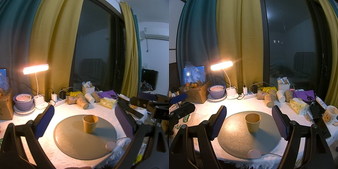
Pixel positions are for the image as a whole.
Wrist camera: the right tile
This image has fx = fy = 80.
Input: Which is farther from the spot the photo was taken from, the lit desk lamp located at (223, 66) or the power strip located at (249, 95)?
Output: The power strip is further.
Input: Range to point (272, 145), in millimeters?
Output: 252 mm, roughly.
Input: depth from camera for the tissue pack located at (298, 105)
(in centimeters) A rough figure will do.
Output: Looks like 43 cm.
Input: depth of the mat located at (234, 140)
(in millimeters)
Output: Roughly 281 mm from the viewpoint.
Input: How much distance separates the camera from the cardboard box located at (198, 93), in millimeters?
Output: Approximately 506 mm.
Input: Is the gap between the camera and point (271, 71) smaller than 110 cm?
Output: Yep
